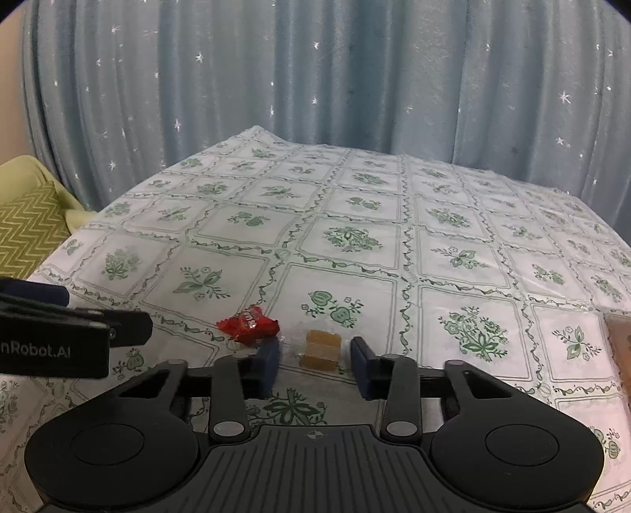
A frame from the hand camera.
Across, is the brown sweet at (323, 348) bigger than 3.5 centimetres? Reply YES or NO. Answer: NO
